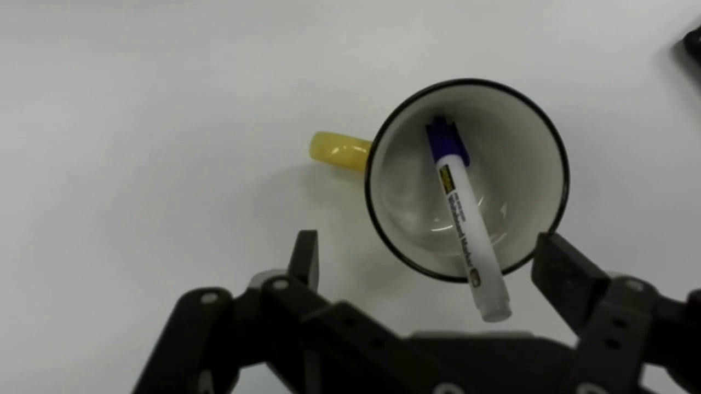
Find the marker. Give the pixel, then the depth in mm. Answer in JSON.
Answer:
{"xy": [465, 213], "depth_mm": 197}

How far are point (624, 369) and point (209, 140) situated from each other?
25.2 cm

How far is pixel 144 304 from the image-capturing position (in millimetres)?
276

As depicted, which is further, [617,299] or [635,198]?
[635,198]

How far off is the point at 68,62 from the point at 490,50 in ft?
0.909

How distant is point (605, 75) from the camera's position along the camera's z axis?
0.267 meters

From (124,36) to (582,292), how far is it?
0.293 m

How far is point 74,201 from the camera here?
0.886ft

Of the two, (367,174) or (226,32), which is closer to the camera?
(367,174)

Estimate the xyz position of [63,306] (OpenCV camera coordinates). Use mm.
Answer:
(-198, 73, 276)

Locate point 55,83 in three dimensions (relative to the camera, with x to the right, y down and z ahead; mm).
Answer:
(-195, -76, 264)

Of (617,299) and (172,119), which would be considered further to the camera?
(172,119)

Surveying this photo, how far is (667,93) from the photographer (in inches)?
10.58

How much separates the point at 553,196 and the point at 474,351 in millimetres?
126

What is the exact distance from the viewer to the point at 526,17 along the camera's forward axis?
264 millimetres

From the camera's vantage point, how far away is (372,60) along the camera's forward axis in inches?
10.44

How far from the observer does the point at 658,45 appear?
266 mm

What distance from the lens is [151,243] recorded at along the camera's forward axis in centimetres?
27.3
